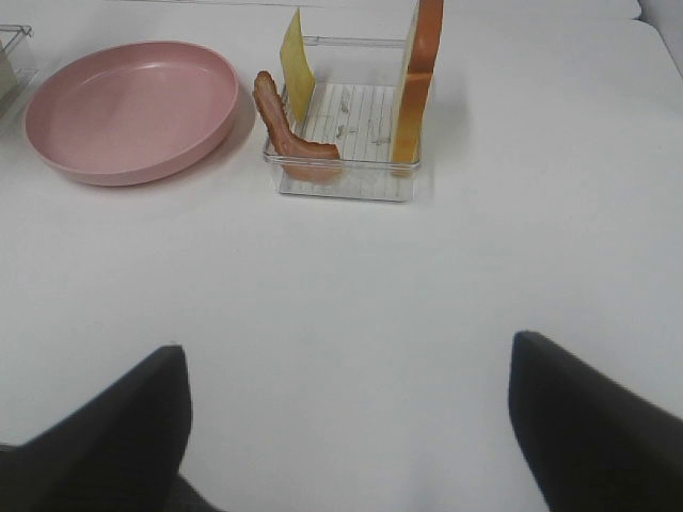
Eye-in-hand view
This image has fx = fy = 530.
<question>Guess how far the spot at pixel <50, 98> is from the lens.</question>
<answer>Roughly 54.0 centimetres.</answer>
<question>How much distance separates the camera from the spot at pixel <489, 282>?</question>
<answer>Roughly 41.1 centimetres.</answer>
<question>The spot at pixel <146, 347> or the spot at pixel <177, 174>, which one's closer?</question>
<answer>The spot at pixel <146, 347>.</answer>
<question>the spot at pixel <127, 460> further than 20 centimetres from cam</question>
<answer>No.</answer>
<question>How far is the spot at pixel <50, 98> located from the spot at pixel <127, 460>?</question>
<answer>Roughly 54.9 centimetres.</answer>
